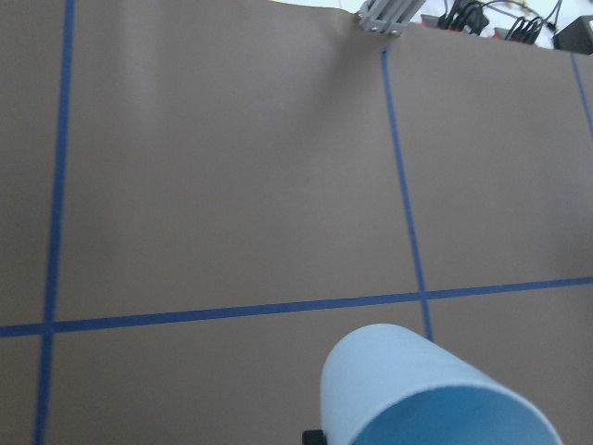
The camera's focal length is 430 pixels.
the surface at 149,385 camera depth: 0.40 metres.
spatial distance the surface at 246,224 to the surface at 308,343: 0.14 metres.
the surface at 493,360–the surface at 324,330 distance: 0.23 metres.
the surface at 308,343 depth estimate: 0.46 metres.
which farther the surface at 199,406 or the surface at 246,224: The surface at 246,224.
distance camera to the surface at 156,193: 0.45 metres.
